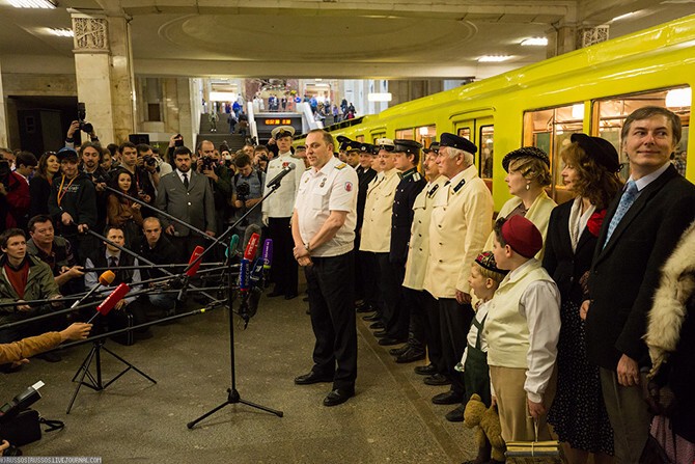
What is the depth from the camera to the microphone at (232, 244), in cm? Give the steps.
Edge pixels: (235, 233), (230, 257)
Physical span across the view ≈ 15.9 cm
Span in the image = √((235 − 230)² + (257 − 233)²) = 25 px
Focal length ≈ 520 px
Depth = focal length × physical span / span in the image = 520 × 15.9 / 25 = 330.7 cm
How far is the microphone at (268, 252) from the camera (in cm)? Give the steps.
Edge pixels: (269, 238), (265, 269)
Physical span across the view ≈ 21.4 cm
Span in the image = √((269 − 265)² + (269 − 238)²) = 31 px
Depth = focal length × physical span / span in the image = 520 × 21.4 / 31 = 359.0 cm
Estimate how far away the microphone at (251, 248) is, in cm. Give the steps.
Edge pixels: (257, 233), (247, 260)
Physical span across the view ≈ 18.1 cm
Span in the image = √((257 − 247)² + (260 − 233)²) = 29 px
Depth = focal length × physical span / span in the image = 520 × 18.1 / 29 = 324.6 cm
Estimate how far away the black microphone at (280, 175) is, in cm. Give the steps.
Edge pixels: (270, 187), (294, 163)
Physical span across the view ≈ 23.7 cm
Span in the image = √((294 − 270)² + (187 − 163)²) = 34 px
Depth = focal length × physical span / span in the image = 520 × 23.7 / 34 = 362.5 cm
